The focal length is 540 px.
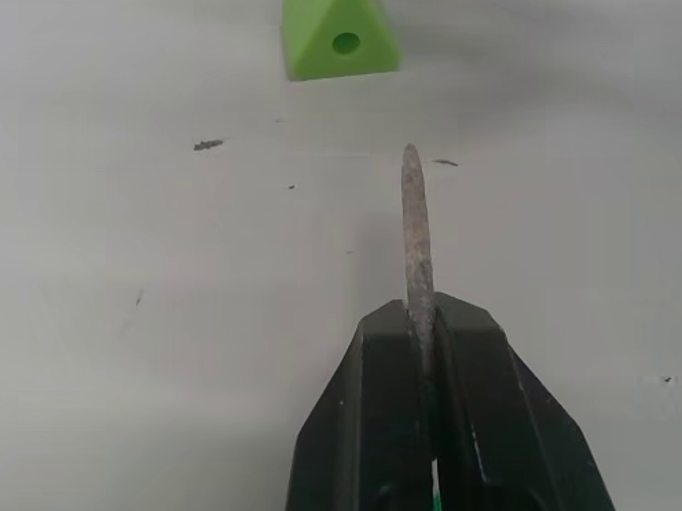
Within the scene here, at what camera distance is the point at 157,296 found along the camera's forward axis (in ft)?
0.429

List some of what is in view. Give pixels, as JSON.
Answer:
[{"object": "lace", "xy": [413, 232]}]

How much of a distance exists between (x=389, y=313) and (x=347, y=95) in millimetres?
104

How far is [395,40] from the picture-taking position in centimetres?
17.2

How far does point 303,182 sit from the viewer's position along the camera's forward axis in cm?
15.0

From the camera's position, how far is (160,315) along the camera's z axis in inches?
5.04

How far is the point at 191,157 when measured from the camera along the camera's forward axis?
158 millimetres

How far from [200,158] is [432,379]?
106 millimetres

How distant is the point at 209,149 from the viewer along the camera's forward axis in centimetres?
15.9

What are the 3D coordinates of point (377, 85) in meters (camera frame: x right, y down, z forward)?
(0.012, -0.053, 0.171)

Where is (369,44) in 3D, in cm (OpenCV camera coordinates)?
(0.9, -6.4, 16.4)

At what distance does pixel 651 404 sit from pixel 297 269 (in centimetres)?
8.4

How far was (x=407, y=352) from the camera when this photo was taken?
7.3 cm

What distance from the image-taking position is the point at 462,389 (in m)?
0.066
